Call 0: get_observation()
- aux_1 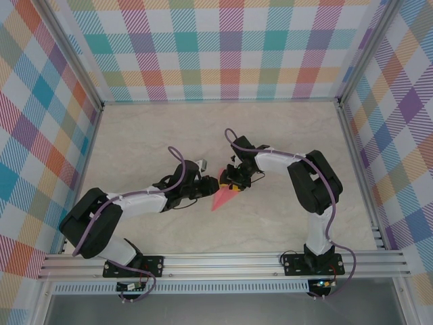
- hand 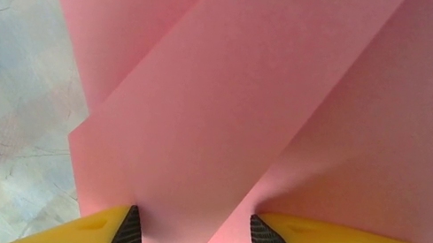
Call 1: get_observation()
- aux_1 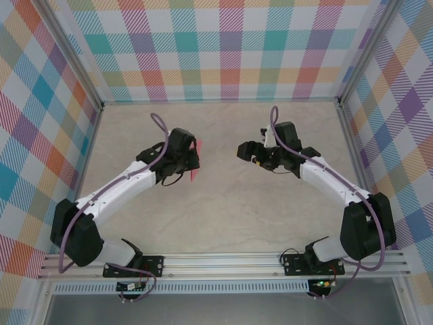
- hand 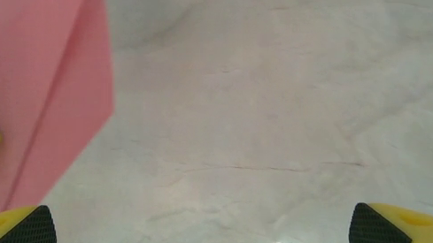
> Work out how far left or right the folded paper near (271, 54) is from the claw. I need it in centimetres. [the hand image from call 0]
1.2 centimeters to the right.
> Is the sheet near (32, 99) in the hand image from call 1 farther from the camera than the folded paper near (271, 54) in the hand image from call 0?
Yes.
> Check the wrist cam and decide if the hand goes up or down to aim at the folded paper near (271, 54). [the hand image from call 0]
Up.
